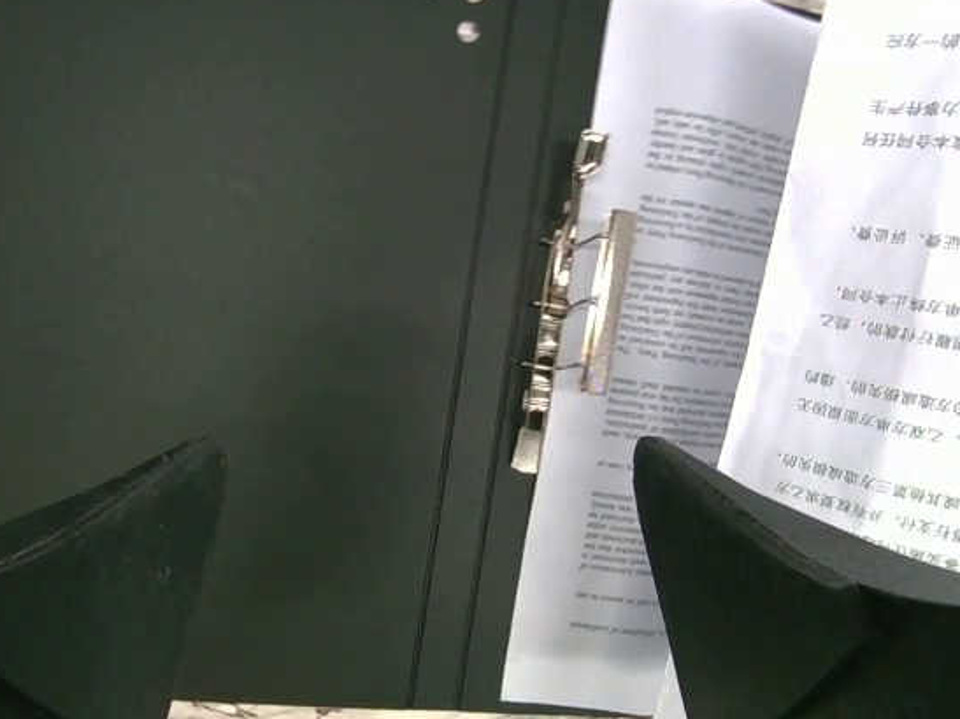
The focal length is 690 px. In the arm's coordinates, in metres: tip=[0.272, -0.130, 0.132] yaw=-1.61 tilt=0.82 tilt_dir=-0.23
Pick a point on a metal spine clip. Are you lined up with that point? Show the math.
Metal spine clip: at (616, 241)
Spot straight below the gripper: (382, 391)
Error right in the image ≈ 0.084 m
Error up in the image ≈ 0.056 m
Image right, in the arm's axes = (cos(yaw), sin(yaw)) = (cos(-1.61), sin(-1.61)) = (-0.039, -0.999)
Image up, in the arm's axes = (-sin(yaw), cos(yaw)) = (0.999, -0.039)
Move = error right * image right + error up * image up = 0.084 * (-0.039, -0.999) + 0.056 * (0.999, -0.039) = (0.053, -0.086) m
Target = tip + move = (0.272, -0.130) + (0.053, -0.086) = (0.325, -0.216) m
Length of the move = sqrt(0.053^2 + (-0.086)^2) = 0.101 m
Lined up (within 0.02 m)? 0.101 >= 0.02, so no
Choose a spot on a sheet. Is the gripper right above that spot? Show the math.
Sheet: at (706, 67)
Spot straight below the gripper: (382, 391)
Error right in the image ≈ 0.129 m
Error up in the image ≈ 0.128 m
Image right, in the arm's axes = (cos(yaw), sin(yaw)) = (cos(-1.61), sin(-1.61)) = (-0.039, -0.999)
Image up, in the arm's axes = (-sin(yaw), cos(yaw)) = (0.999, -0.039)
Move = error right * image right + error up * image up = 0.129 * (-0.039, -0.999) + 0.128 * (0.999, -0.039) = (0.123, -0.134) m
Target = tip + move = (0.272, -0.130) + (0.123, -0.134) = (0.395, -0.264) m
Length of the move = sqrt(0.123^2 + (-0.134)^2) = 0.182 m
Lined up (within 0.02 m)? 0.182 >= 0.02, so no
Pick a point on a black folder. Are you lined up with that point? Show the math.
Black folder: at (234, 185)
Spot straight below the gripper: (382, 391)
Error right in the image ≈ -0.053 m
Error up in the image ≈ 0.076 m
Image right, in the arm's axes = (cos(yaw), sin(yaw)) = (cos(-1.61), sin(-1.61)) = (-0.039, -0.999)
Image up, in the arm's axes = (-sin(yaw), cos(yaw)) = (0.999, -0.039)
Move = error right * image right + error up * image up = -0.053 * (-0.039, -0.999) + 0.076 * (0.999, -0.039) = (0.078, 0.050) m
Target = tip + move = (0.272, -0.130) + (0.078, 0.050) = (0.350, -0.080) m
Length of the move = sqrt(0.078^2 + 0.050^2) = 0.093 m
Lined up (within 0.02 m)? 0.093 >= 0.02, so no
